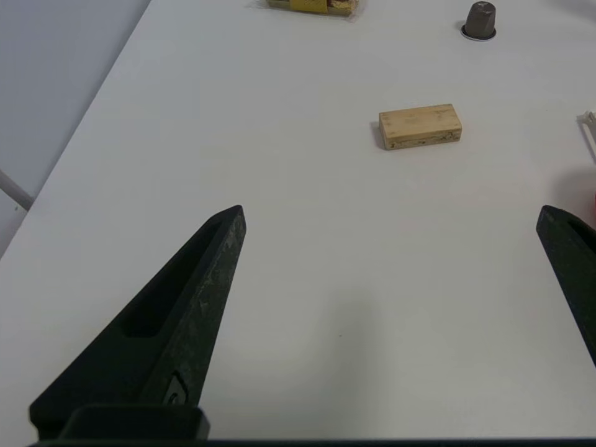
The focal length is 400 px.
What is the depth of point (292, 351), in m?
0.224
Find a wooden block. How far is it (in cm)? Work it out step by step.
Location: (421, 126)
Edge pixels: (381, 131), (459, 121)
Size in pixels = √((459 − 381)² + (131 − 121)²) = 79 px
Real size ≈ 6.2 cm
Depth = focal length × real size / size in pixels = 400 × 6.2 / 79 = 31.4 cm
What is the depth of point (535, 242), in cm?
26.2
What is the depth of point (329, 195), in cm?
28.8
